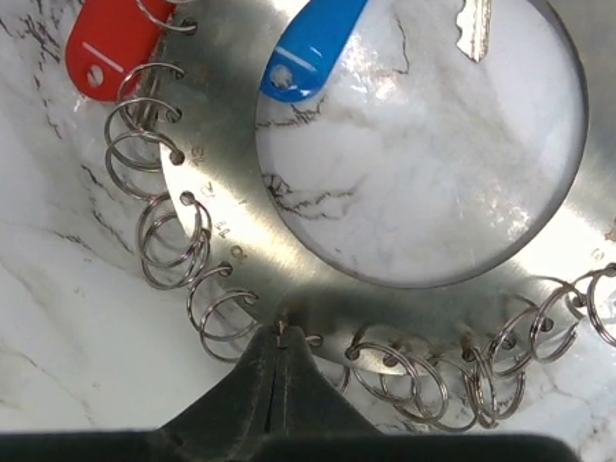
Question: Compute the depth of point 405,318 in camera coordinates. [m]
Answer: The depth of point 405,318 is 0.155 metres.

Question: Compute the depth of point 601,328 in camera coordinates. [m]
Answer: The depth of point 601,328 is 0.151 metres.

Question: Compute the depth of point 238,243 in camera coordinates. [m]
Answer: The depth of point 238,243 is 0.155 metres.

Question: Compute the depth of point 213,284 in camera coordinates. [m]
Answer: The depth of point 213,284 is 0.162 metres.

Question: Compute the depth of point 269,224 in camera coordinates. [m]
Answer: The depth of point 269,224 is 0.153 metres.

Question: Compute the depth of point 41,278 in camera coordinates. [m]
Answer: The depth of point 41,278 is 0.168 metres.

